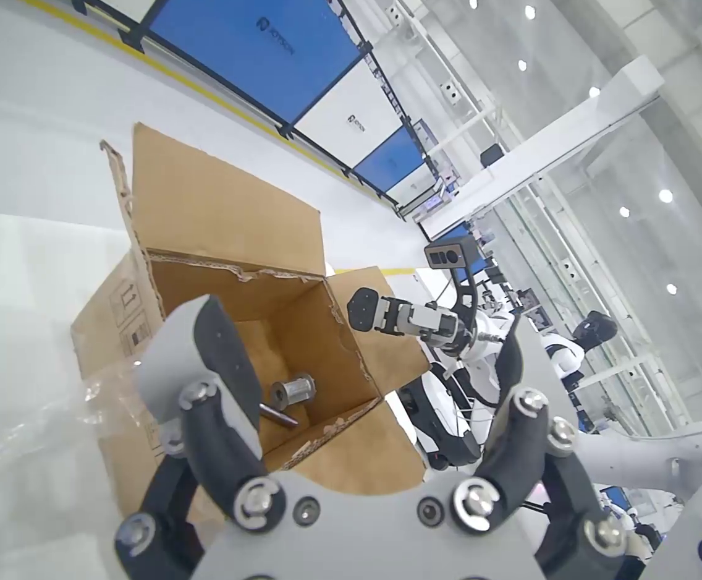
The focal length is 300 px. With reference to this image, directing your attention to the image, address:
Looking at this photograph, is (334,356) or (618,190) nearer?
(334,356)

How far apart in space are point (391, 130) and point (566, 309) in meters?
6.97

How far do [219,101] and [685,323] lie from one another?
10.93m

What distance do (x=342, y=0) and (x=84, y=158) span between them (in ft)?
7.02

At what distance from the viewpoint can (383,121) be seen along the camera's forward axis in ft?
11.87

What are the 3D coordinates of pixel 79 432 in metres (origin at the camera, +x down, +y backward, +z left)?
(0.144, -0.291, 0.276)

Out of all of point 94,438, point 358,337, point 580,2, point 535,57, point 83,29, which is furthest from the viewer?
point 535,57

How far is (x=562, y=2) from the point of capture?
5.61m

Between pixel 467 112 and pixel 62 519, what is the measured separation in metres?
9.00

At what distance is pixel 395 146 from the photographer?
4201mm

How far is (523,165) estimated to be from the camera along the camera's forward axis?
21.343 ft

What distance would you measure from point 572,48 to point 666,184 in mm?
3664

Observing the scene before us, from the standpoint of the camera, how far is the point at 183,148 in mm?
322

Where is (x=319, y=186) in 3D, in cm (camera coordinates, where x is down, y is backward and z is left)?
(-110.5, -321.5, 32.8)

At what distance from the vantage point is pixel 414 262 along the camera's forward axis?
5139 mm

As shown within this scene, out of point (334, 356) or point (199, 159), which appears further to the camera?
point (334, 356)

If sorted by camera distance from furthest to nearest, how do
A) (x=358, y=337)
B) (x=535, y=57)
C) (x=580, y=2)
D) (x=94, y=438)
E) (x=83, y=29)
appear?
1. (x=535, y=57)
2. (x=580, y=2)
3. (x=83, y=29)
4. (x=358, y=337)
5. (x=94, y=438)

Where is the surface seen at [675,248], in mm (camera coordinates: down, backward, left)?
(-1057, -6312, -7939)

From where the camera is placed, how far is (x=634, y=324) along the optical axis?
7146 mm

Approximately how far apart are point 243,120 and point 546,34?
792.0 centimetres

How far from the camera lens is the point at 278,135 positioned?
294.6 cm

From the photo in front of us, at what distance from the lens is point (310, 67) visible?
2.54m

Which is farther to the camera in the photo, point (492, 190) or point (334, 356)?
point (492, 190)
